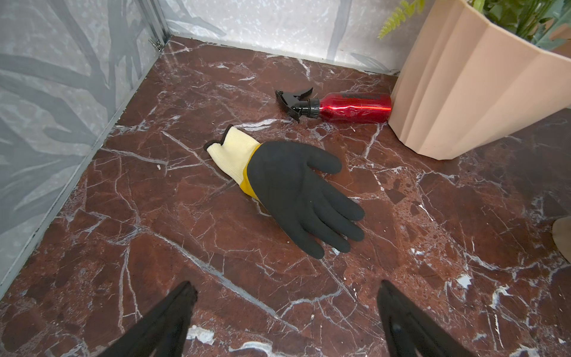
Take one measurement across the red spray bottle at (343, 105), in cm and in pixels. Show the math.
Actual span ~ 18.1 cm
Opposite edges: (281, 104), (391, 106)
Span in the image = sqrt((391 - 281)**2 + (106 - 104)**2) = 110 px
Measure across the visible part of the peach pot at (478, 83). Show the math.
Actual span ~ 17.8 cm
Opposite edges: (444, 158), (513, 34)
Span in the image = sqrt((513 - 444)**2 + (158 - 34)**2) = 142 px
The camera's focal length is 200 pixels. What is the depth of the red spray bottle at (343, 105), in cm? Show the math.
Distance from the camera = focal length * actual span / span in the image = 200 * 18.1 / 110 = 32.9 cm
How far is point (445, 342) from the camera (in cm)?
6.1
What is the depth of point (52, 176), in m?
0.306
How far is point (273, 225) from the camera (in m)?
0.275
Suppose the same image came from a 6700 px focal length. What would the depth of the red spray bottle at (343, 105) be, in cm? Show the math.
Distance from the camera = focal length * actual span / span in the image = 6700 * 18.1 / 110 = 1102.5 cm
